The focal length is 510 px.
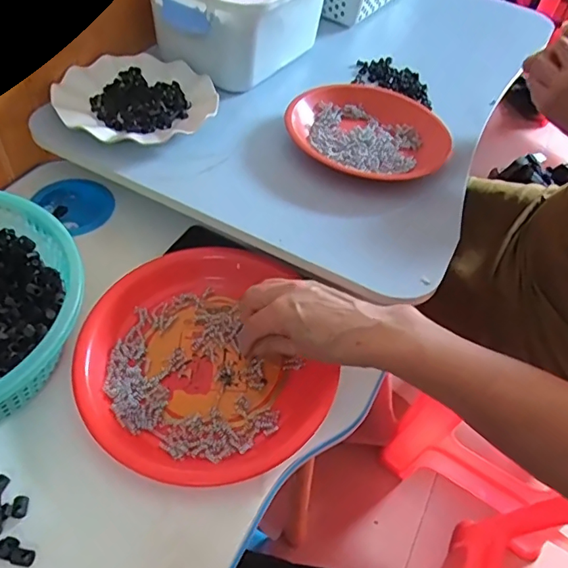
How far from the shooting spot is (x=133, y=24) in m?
0.693

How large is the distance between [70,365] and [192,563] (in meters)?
0.197

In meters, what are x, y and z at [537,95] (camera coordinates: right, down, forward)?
(0.301, -0.224, 0.609)

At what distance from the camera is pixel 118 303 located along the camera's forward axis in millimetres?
500

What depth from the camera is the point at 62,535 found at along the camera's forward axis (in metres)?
0.382

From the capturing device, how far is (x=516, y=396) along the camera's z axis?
0.367 m

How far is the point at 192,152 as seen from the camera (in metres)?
0.572

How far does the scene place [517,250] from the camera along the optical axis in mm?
727

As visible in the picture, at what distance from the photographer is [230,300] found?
0.521 metres

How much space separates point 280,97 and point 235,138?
0.131 m

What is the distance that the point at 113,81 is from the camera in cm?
66.6

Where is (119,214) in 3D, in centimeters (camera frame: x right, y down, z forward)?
(-19.2, -8.1, 60.1)

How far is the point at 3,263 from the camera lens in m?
0.493

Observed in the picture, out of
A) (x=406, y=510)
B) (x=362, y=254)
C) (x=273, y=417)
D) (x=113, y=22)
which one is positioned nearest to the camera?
(x=273, y=417)

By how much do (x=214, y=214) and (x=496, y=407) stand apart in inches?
12.29

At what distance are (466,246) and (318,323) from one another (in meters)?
0.466

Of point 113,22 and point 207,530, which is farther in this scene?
point 113,22

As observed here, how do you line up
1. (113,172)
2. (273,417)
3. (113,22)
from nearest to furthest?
(273,417), (113,172), (113,22)

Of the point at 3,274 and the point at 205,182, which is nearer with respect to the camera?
the point at 3,274

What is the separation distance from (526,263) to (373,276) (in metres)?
0.332

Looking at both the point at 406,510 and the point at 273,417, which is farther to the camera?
the point at 406,510

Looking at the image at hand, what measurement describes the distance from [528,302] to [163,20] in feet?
1.995

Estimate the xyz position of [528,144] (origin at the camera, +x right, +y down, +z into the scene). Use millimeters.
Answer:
(1163, -662, 2443)
